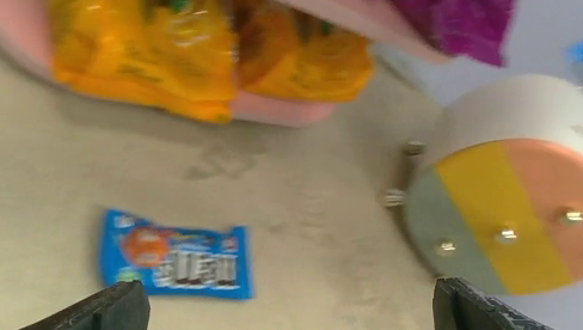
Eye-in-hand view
1. From this vantage point, how far off is point (218, 219)? Reply in plain English.
Along the camera's viewing axis, point (218, 219) is 45.5 cm out.
2. Please determine how far apart point (473, 130) and point (1, 252) are. Reply in plain English.
Straight-line distance, point (473, 130) to point (1, 252): 47.4 cm.
3. Which of point (61, 231) and point (344, 160) is the camera farther from? Reply in plain English.
In terms of distance to the camera, between point (61, 231) and point (344, 160) the larger belongs to point (344, 160).
4. is point (402, 87) further away than 60 cm from cam
(yes/no)
Yes
5. Which of these is closer to the viewer: point (473, 130) or point (55, 242)? Reply in plain English.
Comparing point (473, 130) and point (55, 242), the smaller distance from the camera belongs to point (55, 242).
6. From this vantage point, how far off is point (1, 252)? Reply in plain English.
The estimated depth of point (1, 252) from the camera is 32.2 cm.
